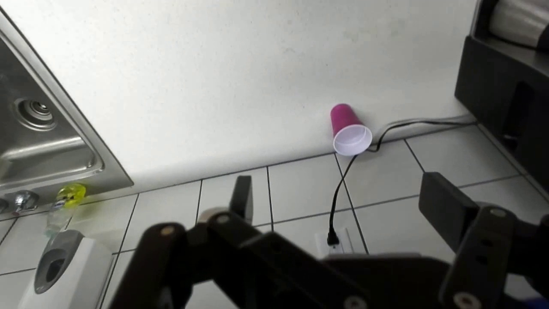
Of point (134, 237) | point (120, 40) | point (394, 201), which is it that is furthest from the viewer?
point (134, 237)

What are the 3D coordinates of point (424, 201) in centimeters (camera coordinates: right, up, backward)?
(7.3, -2.5, -15.6)

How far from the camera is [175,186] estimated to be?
95.5cm

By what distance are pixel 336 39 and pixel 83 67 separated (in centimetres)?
56.3

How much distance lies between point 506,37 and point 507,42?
0.011 metres

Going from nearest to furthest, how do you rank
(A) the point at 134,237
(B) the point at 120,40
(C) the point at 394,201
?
(B) the point at 120,40, (C) the point at 394,201, (A) the point at 134,237

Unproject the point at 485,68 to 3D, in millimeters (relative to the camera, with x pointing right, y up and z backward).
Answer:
(454, 179, -684)

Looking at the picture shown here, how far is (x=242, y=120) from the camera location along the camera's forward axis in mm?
824

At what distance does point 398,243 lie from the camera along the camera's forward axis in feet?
2.216

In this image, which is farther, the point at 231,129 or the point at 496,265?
the point at 231,129

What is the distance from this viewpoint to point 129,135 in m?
0.824

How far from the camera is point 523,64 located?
0.578 metres

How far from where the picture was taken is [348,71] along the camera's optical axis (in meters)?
0.754

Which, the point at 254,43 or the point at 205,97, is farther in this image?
the point at 205,97

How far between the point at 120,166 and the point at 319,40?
64.2cm

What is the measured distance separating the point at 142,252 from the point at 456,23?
32.00 inches

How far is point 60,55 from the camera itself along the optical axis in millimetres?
672

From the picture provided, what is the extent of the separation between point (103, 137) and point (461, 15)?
35.85 inches

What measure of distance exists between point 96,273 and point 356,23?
81.7 cm

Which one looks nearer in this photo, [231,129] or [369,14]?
[369,14]

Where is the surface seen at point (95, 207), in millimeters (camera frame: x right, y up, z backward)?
(-555, -173, -953)

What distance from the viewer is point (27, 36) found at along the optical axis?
0.641 meters

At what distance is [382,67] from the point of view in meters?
0.755
